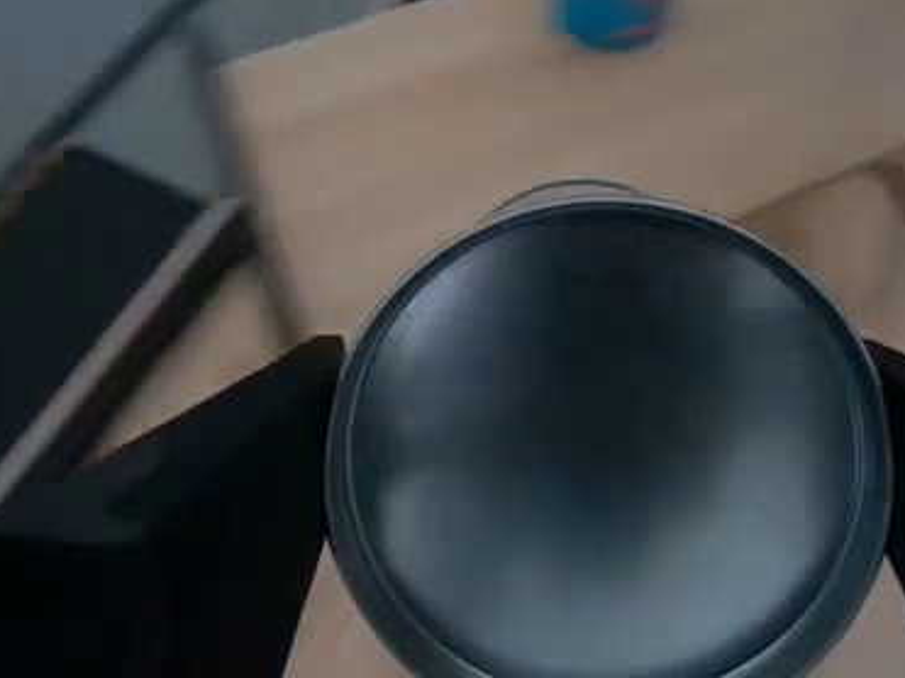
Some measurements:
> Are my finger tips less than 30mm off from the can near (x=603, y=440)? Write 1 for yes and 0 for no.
1
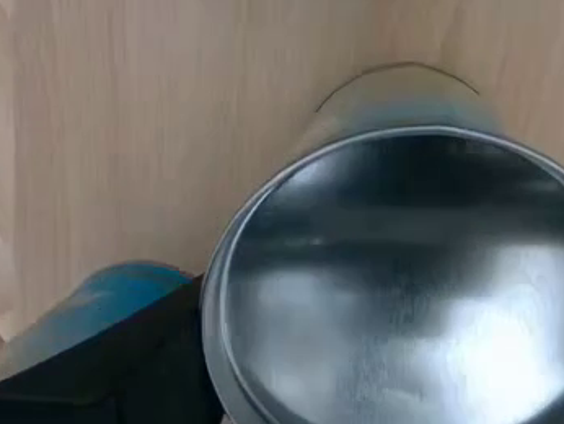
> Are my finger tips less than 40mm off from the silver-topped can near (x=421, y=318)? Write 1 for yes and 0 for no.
1
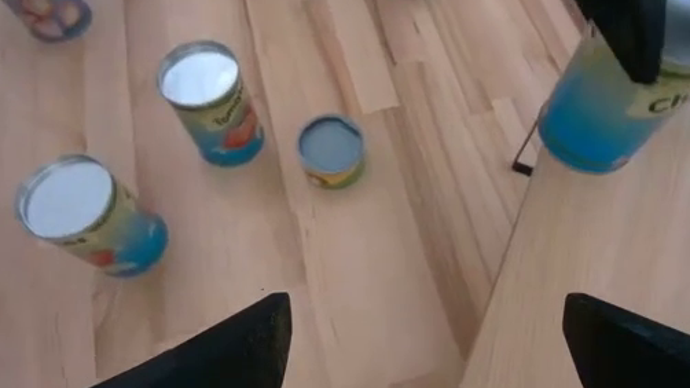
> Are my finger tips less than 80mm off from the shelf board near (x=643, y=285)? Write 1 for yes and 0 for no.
0
